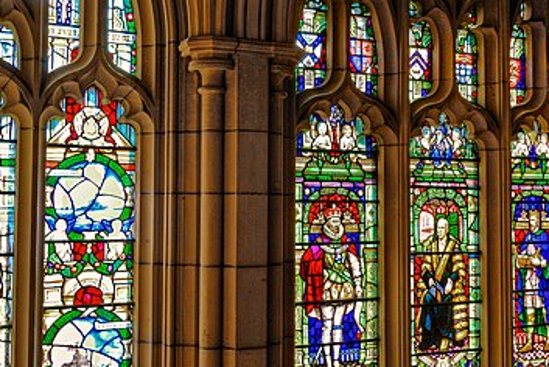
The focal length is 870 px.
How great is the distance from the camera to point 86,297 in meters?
4.66

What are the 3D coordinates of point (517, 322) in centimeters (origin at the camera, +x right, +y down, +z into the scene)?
(170, 98, 617)

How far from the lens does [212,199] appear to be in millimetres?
4619

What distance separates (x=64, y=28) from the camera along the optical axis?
4.68 m

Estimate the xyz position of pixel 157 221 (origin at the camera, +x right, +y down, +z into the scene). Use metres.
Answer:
(-0.65, 0.21, 4.78)

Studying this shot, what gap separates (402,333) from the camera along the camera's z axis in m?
5.48

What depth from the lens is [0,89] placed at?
444 cm

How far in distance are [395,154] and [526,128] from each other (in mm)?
1212

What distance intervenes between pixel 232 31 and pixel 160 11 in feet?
1.54

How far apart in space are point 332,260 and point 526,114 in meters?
1.87

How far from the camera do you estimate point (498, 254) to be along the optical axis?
593cm

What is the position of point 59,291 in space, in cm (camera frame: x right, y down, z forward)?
(-115, 58, 460)

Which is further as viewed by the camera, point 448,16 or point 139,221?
point 448,16

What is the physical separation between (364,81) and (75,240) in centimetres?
217

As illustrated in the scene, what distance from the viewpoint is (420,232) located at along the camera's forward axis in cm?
581

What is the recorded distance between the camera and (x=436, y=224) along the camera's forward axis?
5860mm

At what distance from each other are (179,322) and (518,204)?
110 inches

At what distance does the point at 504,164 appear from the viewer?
601 centimetres

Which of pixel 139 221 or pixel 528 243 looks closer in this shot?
pixel 139 221

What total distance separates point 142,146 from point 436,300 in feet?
7.49
